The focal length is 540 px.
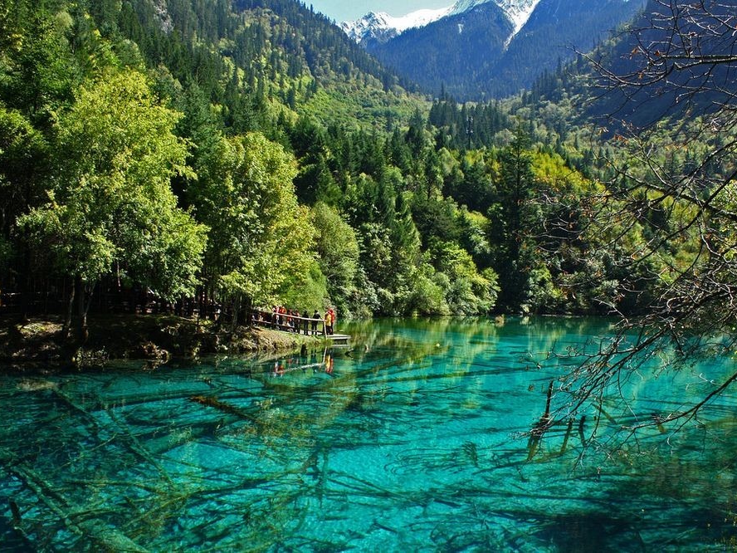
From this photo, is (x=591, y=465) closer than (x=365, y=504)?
No

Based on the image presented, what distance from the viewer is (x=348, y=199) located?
62.3 meters

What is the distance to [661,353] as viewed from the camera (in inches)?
214

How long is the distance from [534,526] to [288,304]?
24.1 metres

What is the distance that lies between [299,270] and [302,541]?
20161 mm

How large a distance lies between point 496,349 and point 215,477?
947 inches

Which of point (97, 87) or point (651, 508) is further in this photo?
point (97, 87)

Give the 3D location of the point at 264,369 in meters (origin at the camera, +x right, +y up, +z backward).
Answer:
(-4.00, -3.59, -20.78)

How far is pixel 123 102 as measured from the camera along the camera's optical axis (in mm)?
21325

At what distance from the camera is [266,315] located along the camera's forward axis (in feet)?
100.0

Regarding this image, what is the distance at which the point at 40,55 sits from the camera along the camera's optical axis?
23117 millimetres

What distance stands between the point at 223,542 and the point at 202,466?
2989mm

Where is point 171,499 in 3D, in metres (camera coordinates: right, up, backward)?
(-3.02, -3.42, -8.34)

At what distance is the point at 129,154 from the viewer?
20.4 meters

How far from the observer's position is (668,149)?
4.10 m

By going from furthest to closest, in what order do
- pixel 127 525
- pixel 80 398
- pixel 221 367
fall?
pixel 221 367, pixel 80 398, pixel 127 525

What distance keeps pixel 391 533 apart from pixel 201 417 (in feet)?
23.3

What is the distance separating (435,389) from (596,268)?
564 inches

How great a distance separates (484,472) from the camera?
10169 millimetres

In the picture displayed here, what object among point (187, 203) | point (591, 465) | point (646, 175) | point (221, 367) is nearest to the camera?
point (646, 175)

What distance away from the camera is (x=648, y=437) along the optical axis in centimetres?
1264

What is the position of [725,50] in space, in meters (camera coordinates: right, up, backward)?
(2.67, 1.69, -3.95)

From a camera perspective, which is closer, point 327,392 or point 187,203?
point 327,392
